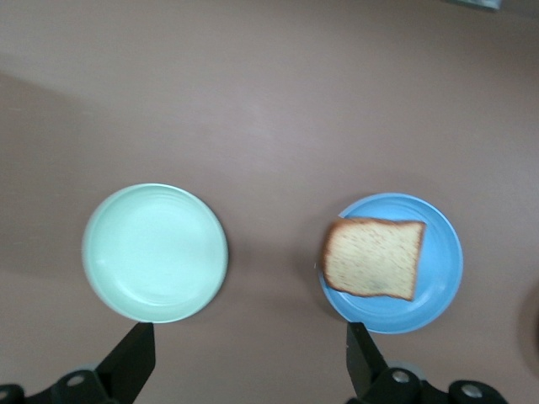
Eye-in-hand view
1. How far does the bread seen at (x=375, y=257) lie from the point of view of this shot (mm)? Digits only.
447
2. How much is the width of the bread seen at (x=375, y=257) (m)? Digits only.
0.129
